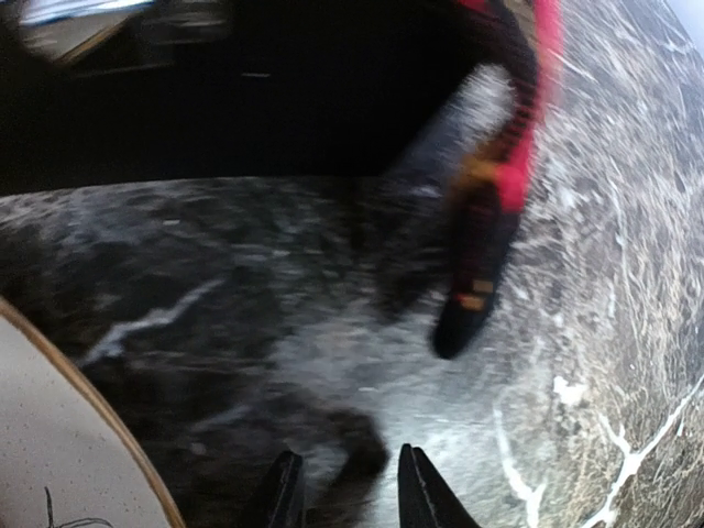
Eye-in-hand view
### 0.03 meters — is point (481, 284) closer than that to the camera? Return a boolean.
False

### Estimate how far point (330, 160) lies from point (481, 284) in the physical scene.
~0.057 meters

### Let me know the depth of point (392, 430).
Close to 0.104 meters.

